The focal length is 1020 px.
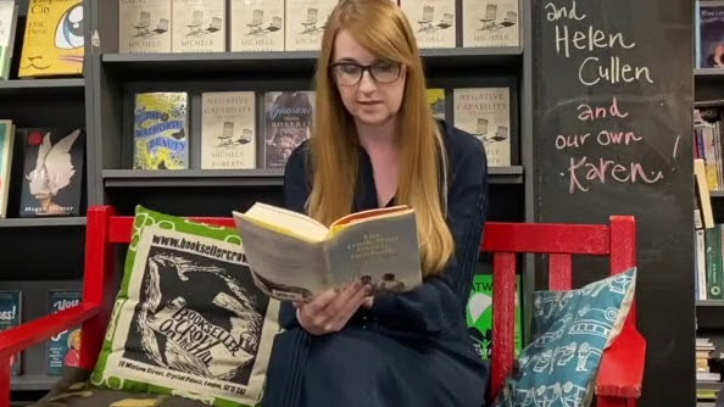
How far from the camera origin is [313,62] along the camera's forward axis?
288cm

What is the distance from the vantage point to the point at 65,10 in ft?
9.47

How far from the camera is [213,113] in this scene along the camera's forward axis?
2.97m

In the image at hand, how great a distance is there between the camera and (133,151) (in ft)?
9.79

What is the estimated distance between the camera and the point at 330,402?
5.89 ft

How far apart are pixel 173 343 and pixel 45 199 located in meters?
0.86

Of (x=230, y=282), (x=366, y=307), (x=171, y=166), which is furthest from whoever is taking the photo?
(x=171, y=166)

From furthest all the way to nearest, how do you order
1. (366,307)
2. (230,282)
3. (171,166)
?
1. (171,166)
2. (230,282)
3. (366,307)

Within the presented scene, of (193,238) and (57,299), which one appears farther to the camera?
(57,299)

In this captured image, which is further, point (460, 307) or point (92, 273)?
point (92, 273)

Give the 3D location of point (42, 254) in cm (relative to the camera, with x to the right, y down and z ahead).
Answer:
(-99, 16, 314)

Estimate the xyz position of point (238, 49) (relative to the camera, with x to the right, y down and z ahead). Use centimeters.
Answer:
(-36, -44, 289)

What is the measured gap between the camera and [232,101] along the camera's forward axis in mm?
2971

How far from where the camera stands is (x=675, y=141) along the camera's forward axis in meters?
2.27

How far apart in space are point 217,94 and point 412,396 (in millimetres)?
1390

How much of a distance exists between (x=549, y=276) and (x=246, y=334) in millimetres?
685

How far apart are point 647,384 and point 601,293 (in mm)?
382

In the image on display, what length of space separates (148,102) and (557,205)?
1269 millimetres

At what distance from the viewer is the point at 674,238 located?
2.28 meters

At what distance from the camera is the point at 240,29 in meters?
2.90

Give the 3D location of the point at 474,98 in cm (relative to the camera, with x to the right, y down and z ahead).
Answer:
(32, -30, 290)

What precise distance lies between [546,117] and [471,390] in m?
0.67

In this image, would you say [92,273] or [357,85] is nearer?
[357,85]
